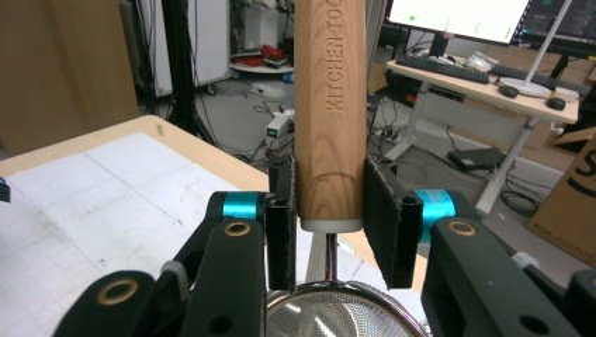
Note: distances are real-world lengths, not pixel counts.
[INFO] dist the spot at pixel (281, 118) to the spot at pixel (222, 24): 1.0m
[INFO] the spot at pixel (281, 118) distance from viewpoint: 2.0m
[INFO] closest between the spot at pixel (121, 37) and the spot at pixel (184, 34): the spot at pixel (184, 34)
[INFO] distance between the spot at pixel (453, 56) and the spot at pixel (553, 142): 0.9m
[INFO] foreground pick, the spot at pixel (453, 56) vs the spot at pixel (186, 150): the spot at pixel (186, 150)
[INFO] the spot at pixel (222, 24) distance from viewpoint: 2.4m
